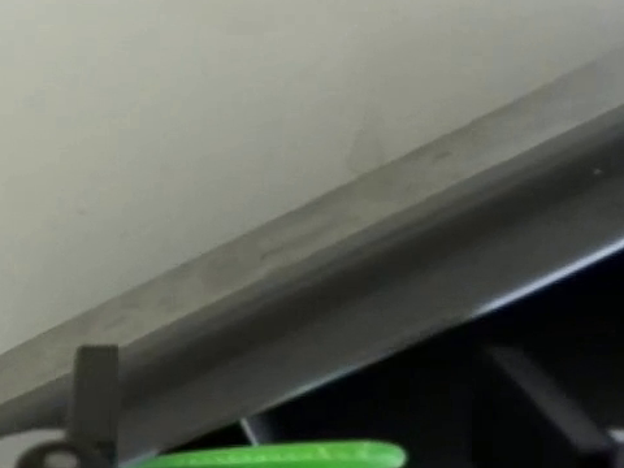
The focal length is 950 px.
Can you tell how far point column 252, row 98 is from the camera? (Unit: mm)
314
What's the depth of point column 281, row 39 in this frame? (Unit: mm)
311
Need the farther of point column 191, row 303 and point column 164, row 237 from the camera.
point column 164, row 237
